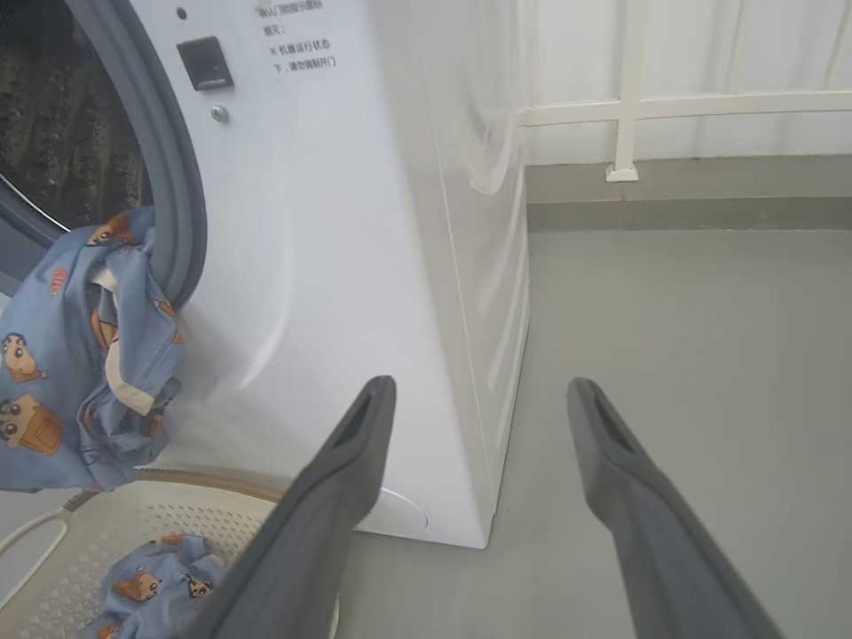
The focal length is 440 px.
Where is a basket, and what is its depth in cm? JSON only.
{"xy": [174, 502], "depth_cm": 45.3}
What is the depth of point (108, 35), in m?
0.199
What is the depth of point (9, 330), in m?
0.306
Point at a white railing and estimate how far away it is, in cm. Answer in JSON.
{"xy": [628, 109], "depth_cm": 90.1}
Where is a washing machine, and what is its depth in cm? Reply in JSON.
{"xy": [301, 121], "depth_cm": 19.1}
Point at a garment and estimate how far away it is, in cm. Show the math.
Location: (88, 387)
Endpoints: (68, 487), (109, 221)
Apparent span = sqrt((109 - 68)^2 + (487 - 221)^2) = 269 px
True span ≈ 20.5 cm
Depth = focal length * true span / apparent span = 440 * 20.5 / 269 = 33.5 cm
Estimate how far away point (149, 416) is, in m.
0.358
